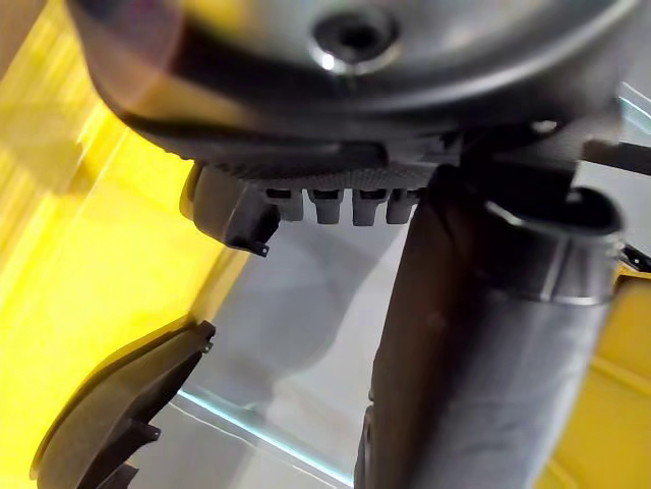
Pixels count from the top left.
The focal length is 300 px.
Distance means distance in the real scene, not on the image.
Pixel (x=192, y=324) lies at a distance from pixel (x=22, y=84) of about 38.6 centimeters.
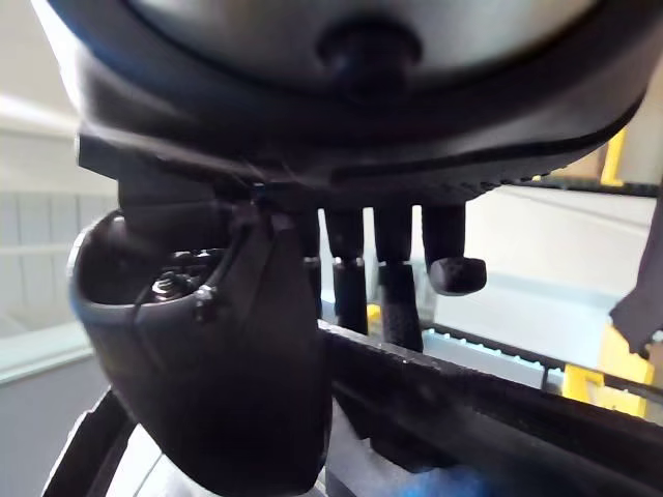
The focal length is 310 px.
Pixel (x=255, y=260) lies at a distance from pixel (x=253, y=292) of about 0.6 centimeters.
